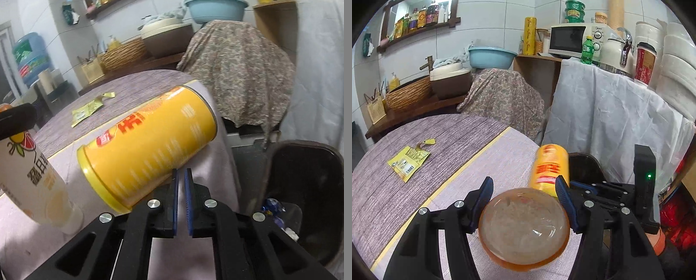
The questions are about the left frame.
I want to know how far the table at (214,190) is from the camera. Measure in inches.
5.1 inches.

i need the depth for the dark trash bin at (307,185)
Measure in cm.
The depth is 31.8 centimetres.

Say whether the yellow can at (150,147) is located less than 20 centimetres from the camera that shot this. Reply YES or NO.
YES

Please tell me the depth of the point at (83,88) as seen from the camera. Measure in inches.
Close to 37.9 inches.

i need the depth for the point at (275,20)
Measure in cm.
I'd estimate 66.4 centimetres.

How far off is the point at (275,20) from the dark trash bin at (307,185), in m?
I'd say 1.083 metres.

